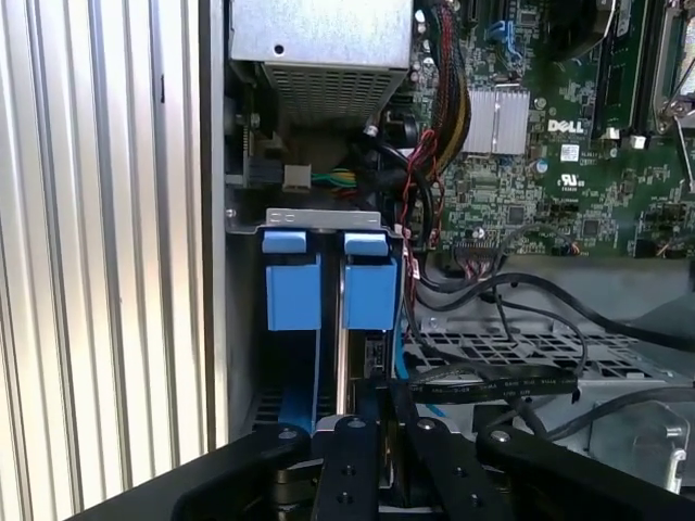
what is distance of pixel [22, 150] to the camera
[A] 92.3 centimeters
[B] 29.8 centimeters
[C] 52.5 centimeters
[B] 29.8 centimeters
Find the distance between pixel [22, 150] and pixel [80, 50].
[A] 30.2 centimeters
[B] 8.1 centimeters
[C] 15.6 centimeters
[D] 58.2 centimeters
[B] 8.1 centimeters
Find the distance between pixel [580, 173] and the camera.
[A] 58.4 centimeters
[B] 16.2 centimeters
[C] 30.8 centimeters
[C] 30.8 centimeters
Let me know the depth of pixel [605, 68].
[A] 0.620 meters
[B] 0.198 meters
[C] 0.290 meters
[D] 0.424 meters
[C] 0.290 meters
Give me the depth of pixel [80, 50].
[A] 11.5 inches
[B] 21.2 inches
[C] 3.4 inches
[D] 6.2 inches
[A] 11.5 inches
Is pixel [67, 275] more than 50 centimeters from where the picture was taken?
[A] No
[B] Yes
[A] No
